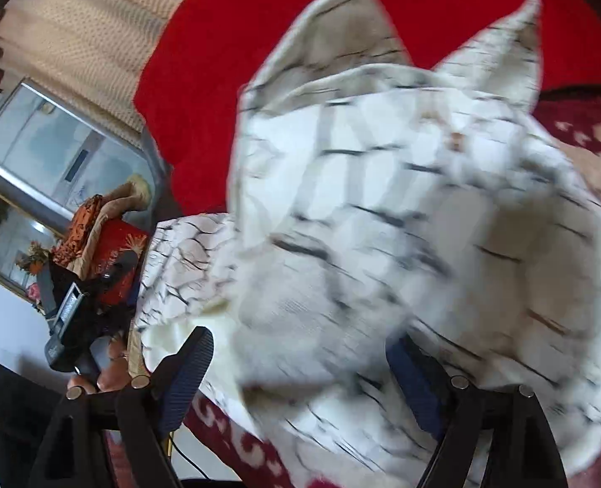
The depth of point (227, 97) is 42.8cm.
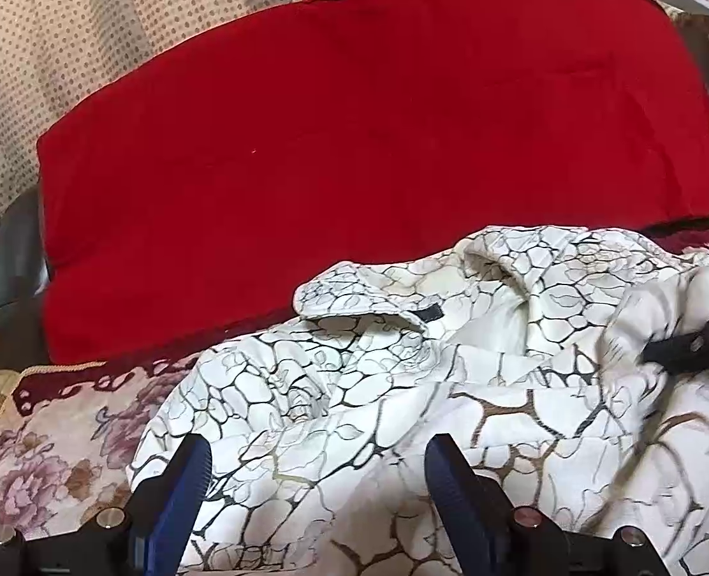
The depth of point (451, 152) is 48.0cm.
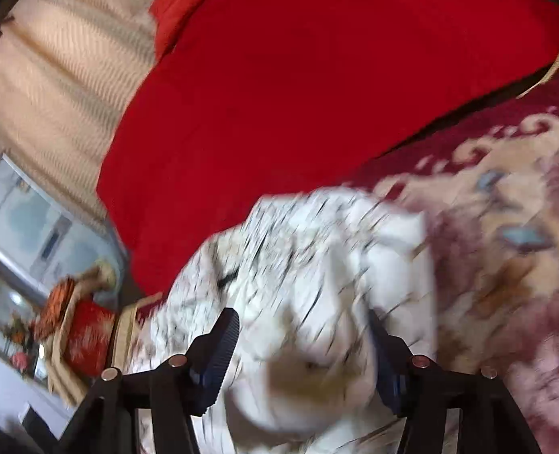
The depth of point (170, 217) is 54.4cm.
